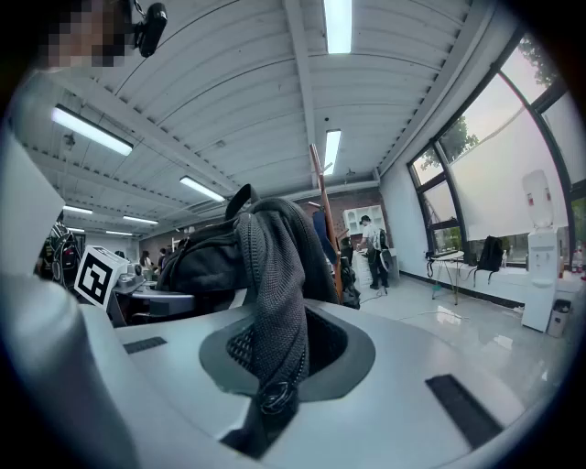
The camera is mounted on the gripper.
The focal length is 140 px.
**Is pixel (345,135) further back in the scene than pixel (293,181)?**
No.

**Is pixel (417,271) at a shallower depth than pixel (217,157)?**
No.

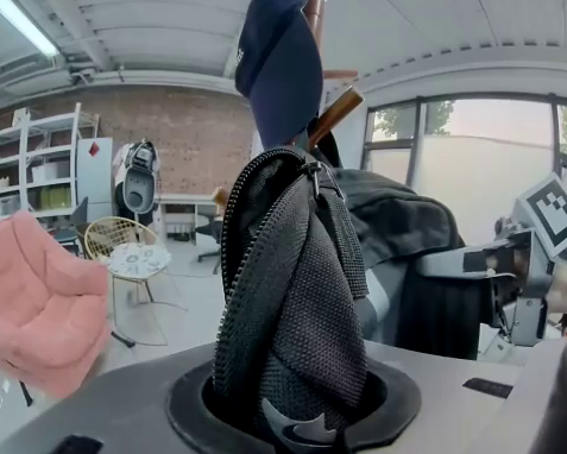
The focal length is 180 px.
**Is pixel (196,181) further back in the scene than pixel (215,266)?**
Yes.

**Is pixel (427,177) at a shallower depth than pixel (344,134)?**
Yes.

